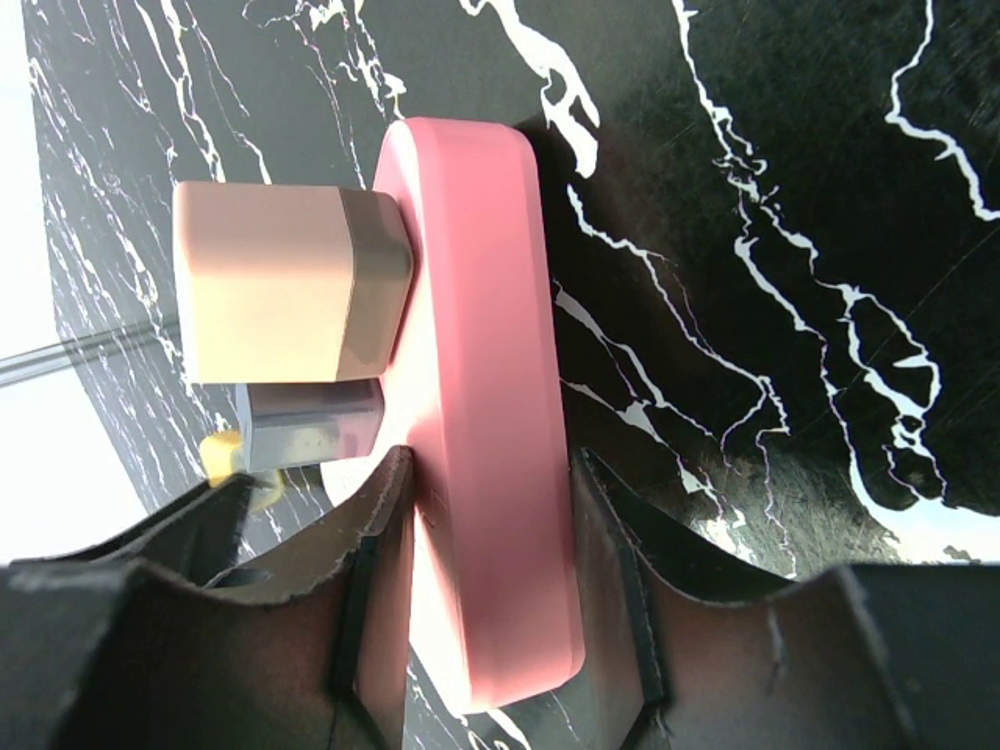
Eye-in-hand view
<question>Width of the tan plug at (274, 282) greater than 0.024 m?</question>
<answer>Yes</answer>
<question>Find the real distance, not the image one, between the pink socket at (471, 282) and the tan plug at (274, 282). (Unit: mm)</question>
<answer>39 mm</answer>
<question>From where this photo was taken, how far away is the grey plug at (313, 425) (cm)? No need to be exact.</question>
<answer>16 cm</answer>
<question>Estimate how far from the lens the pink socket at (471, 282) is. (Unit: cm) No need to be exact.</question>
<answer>13 cm</answer>
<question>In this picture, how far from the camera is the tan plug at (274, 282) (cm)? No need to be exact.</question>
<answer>12 cm</answer>
